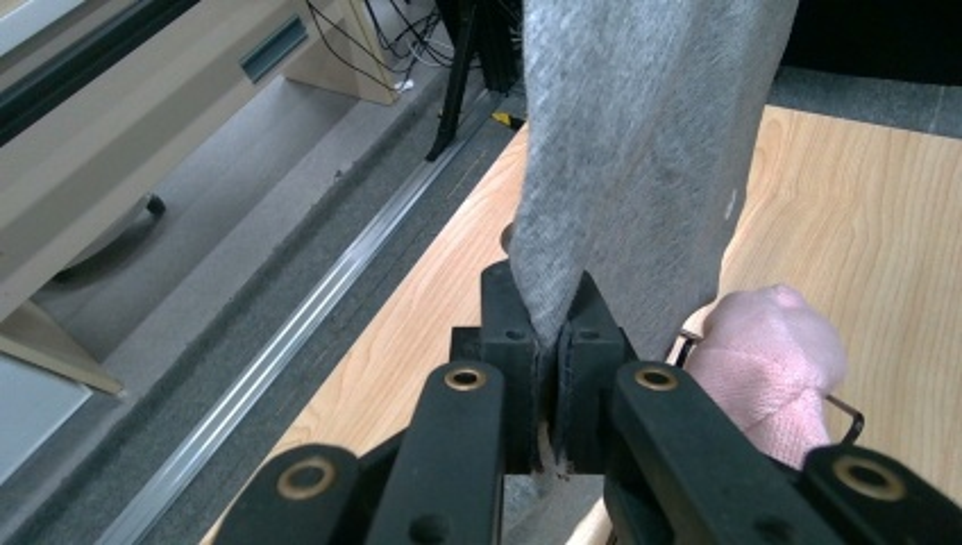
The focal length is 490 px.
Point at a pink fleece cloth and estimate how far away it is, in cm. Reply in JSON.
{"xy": [765, 362], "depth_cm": 17.4}
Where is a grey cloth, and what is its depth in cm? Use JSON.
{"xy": [650, 71], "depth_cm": 8.6}
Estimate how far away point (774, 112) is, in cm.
49.3
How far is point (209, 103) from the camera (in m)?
1.176
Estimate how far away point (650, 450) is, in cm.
6.1
